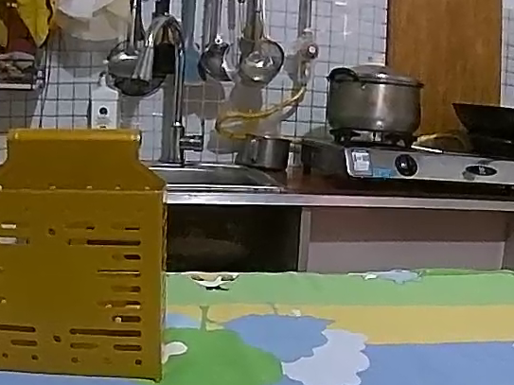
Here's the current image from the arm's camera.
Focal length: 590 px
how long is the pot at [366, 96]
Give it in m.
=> 0.23
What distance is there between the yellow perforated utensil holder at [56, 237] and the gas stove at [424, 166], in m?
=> 1.08
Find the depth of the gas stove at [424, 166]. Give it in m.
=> 1.29
